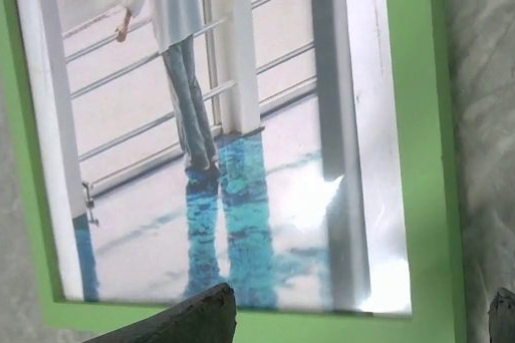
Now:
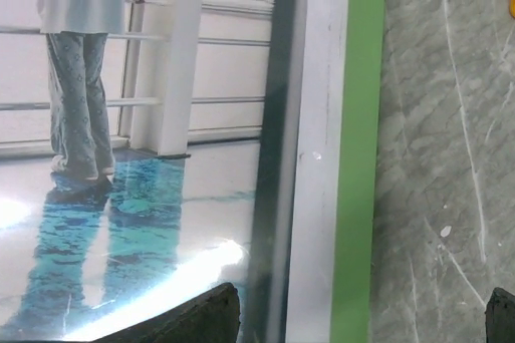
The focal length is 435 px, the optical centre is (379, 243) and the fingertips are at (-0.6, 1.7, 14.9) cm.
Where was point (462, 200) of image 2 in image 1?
out of view
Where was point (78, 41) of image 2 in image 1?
[179, 50]
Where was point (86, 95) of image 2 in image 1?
[191, 96]
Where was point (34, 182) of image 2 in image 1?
[178, 179]
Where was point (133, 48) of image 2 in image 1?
[209, 39]
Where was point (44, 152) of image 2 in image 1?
[178, 154]
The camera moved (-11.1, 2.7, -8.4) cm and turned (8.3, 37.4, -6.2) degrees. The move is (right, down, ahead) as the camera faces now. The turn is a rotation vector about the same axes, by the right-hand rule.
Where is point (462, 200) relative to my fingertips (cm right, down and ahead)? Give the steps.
Same point in image 1: out of view, so can't triangulate
Estimated depth: about 27.7 cm
Right of the camera = (x - centre x) * depth / focal length = (462 - 379) * 27.7 / 435 = 5.3 cm
Down from the camera = (y - centre y) * depth / focal length = (200 - 243) * 27.7 / 435 = -2.7 cm
Offset = (right, down, depth) - fingertips = (5.3, -2.7, 27.7) - (-0.6, 1.7, 14.9) = (5.9, -4.4, 12.8) cm
Between the fingers? no
